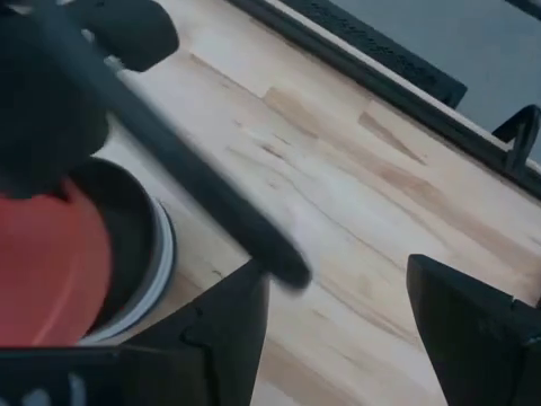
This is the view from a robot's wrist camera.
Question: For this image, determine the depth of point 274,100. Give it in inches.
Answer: 18.6 inches.

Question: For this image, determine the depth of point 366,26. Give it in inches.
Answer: 32.7 inches.

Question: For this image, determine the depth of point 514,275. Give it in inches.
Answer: 15.9 inches.

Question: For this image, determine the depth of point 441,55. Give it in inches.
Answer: 57.7 inches.

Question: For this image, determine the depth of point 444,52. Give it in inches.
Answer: 57.9 inches.

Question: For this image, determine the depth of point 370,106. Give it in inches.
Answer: 18.4 inches.

